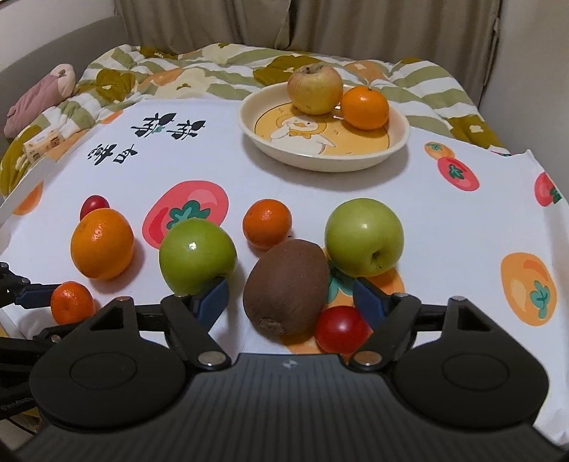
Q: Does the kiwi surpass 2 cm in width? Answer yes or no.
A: yes
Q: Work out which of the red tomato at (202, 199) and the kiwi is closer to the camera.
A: the kiwi
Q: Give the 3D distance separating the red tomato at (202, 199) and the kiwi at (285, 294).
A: 14.9 cm
